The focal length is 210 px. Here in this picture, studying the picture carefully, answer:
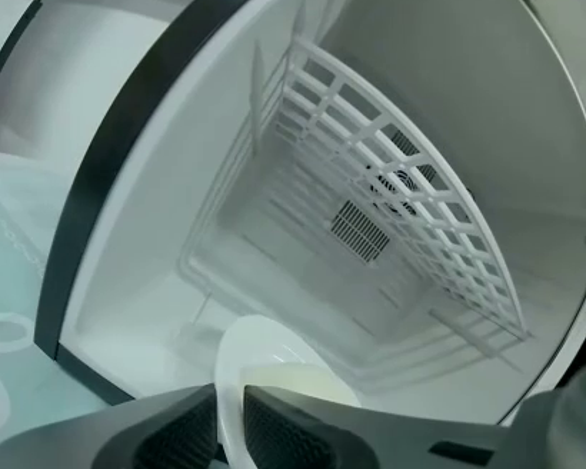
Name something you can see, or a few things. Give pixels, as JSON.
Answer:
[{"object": "white wire shelf", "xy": [395, 198]}]

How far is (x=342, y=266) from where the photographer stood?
0.309m

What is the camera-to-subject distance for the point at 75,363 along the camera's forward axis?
0.225 ft

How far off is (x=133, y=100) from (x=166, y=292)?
0.163 metres

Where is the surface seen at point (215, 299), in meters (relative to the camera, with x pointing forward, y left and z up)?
(0.232, 0.090, -0.075)

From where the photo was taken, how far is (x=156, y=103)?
0.219 ft

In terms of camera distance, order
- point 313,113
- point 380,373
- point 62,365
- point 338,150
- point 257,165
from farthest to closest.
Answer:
point 380,373, point 257,165, point 338,150, point 313,113, point 62,365

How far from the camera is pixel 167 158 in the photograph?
0.084 meters

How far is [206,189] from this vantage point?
0.531 ft

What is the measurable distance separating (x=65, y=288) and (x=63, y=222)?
3.4cm

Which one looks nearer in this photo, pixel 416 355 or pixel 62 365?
pixel 62 365

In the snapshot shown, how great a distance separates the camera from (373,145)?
0.295 meters

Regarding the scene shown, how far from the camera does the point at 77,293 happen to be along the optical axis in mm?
68

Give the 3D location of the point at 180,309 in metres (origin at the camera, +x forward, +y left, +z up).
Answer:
(0.169, 0.100, -0.067)

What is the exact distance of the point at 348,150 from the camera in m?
0.197

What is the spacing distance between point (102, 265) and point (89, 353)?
58 mm

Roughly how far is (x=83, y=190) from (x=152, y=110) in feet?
0.145
